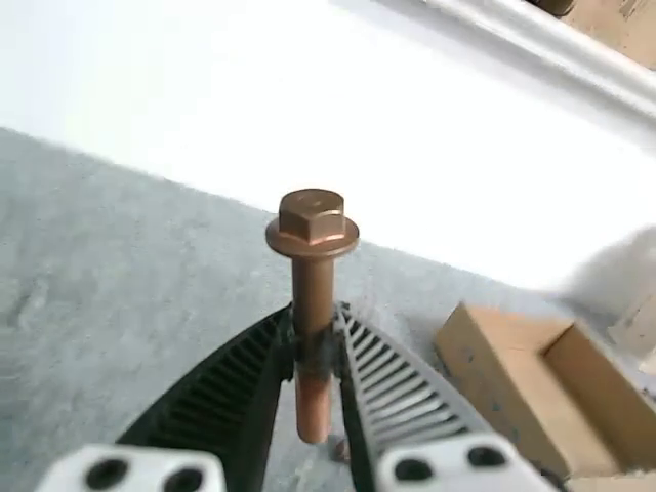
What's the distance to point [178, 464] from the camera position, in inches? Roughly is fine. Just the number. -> 3
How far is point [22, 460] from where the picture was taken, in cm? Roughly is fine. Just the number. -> 22
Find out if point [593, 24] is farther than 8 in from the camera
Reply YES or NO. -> YES
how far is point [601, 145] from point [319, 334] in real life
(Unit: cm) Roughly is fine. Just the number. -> 51
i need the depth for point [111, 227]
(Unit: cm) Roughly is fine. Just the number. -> 39
